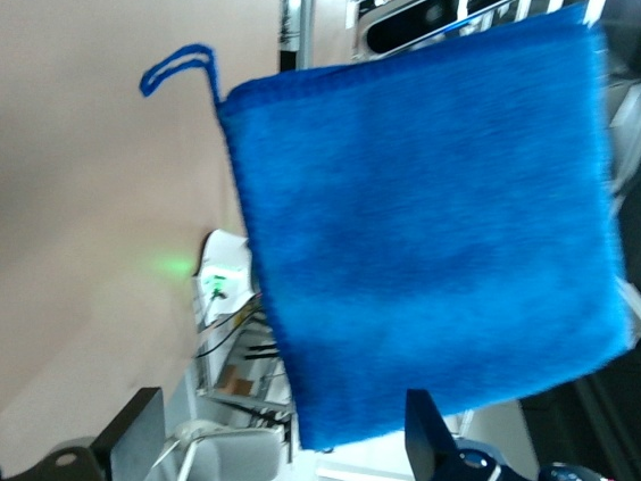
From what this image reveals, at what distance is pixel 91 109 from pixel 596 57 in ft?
1.824

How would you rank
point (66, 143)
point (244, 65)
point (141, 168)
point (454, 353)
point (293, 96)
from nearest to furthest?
point (293, 96) → point (454, 353) → point (66, 143) → point (141, 168) → point (244, 65)

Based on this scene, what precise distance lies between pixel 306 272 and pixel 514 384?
9.8 centimetres

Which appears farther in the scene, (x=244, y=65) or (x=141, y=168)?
(x=244, y=65)

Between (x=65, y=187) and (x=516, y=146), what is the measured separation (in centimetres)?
51.5

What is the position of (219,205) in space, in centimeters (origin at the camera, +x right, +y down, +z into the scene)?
(-23.8, -8.3, 104.1)

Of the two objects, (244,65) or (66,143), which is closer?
(66,143)

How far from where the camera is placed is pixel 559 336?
17.9 centimetres

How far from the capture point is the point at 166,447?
105.5cm

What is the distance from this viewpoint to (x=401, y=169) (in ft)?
0.534

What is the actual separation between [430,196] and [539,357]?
0.082 m

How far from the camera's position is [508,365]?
7.03 inches

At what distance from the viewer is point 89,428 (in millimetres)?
612

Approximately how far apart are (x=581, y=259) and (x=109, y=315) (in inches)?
24.66

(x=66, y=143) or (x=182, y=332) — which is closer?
(x=66, y=143)

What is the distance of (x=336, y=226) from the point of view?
166 millimetres

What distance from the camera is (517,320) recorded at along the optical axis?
17.6cm

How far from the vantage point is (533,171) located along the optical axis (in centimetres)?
16.7

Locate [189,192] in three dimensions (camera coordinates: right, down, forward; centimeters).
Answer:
(-25.9, -9.4, 86.5)

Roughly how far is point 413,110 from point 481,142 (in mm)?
28

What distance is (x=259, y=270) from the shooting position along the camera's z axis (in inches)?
6.65

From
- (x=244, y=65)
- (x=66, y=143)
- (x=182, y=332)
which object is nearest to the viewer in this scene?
(x=66, y=143)

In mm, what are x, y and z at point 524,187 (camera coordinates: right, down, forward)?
(77, -20, 168)
